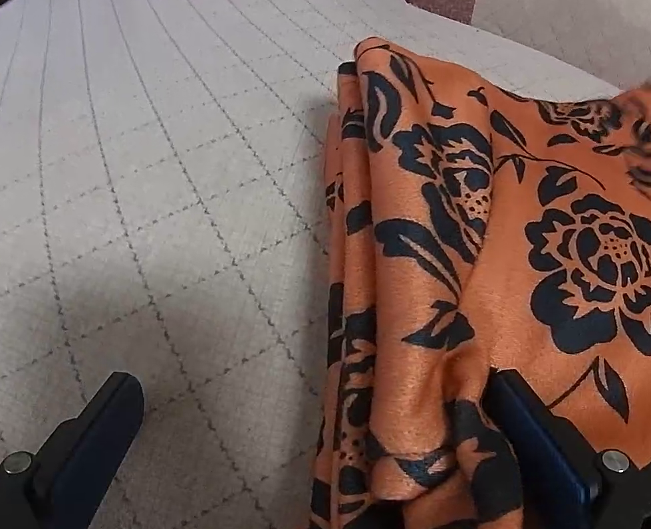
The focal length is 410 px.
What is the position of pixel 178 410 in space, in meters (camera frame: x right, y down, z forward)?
(-0.046, 0.047, 0.118)

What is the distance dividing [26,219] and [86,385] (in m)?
0.09

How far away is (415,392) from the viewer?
0.277 feet

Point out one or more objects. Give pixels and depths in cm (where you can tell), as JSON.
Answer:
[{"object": "quilted sofa seat", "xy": [112, 175], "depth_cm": 17.2}, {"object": "orange floral garment", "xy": [577, 268]}]

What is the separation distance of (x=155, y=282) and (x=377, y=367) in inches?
3.64

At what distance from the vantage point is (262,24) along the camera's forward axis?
0.961 ft

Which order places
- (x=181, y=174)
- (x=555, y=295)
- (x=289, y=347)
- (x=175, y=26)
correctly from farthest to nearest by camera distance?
(x=175, y=26)
(x=181, y=174)
(x=289, y=347)
(x=555, y=295)

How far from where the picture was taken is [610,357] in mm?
105

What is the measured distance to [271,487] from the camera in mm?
108

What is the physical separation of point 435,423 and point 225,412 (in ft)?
0.22

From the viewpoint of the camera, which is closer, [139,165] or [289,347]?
[289,347]

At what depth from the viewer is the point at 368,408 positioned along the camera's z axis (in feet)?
0.30

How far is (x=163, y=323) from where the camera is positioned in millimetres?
134

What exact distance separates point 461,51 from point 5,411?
416 millimetres

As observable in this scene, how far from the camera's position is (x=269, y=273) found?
153 mm

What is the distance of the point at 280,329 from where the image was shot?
140 millimetres

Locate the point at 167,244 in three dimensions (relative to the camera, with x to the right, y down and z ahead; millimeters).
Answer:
(-63, -8, 153)

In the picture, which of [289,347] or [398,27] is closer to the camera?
[289,347]
